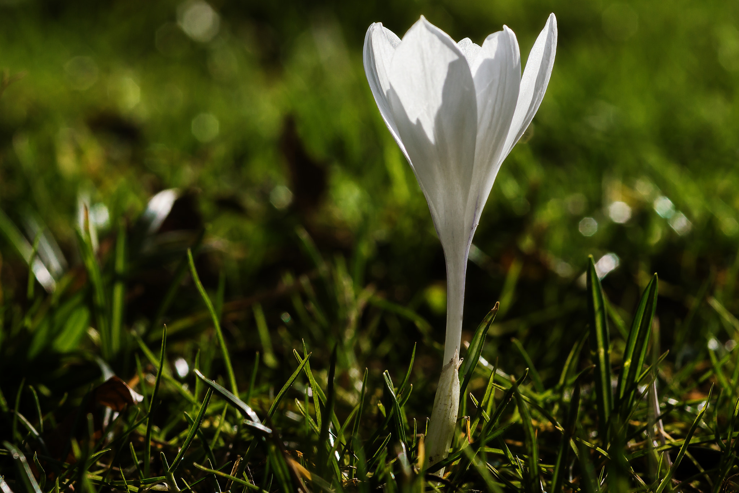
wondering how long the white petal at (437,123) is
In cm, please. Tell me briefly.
5 cm end to end.
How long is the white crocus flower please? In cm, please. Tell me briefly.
Approximately 9 cm.
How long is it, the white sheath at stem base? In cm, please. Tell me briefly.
Maybe 3 cm.
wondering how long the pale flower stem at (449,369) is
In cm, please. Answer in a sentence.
It comes to about 5 cm.
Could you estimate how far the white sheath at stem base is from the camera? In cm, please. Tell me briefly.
Looks like 18 cm.
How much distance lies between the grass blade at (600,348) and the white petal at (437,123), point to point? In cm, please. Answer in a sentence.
The distance is about 7 cm.
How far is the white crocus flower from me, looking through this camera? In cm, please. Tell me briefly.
About 18 cm.
